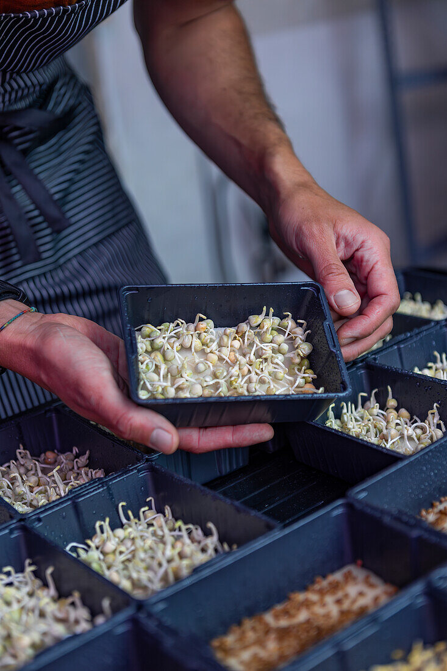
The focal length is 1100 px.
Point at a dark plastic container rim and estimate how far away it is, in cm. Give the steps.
Pixel: (233, 398)
Endpoints: (124, 342), (339, 350)
Apparent size = sqrt((339 - 124)**2 + (350 - 342)**2) = 215 px
Physical size ~ 15.4 cm
Distance from the camera = focal length * physical size / apparent size = 1100 * 15.4 / 215 = 78.8 cm
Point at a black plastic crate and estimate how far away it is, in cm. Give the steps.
Pixel: (135, 497)
Endpoints: (33, 515), (276, 525)
Apparent size = sqrt((276 - 33)**2 + (525 - 515)**2) = 243 px
Physical size ~ 17.1 cm
Distance from the camera = focal length * physical size / apparent size = 1100 * 17.1 / 243 = 77.4 cm
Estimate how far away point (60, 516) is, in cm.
76.4
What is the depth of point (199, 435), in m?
0.78
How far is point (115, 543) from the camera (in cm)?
75.2
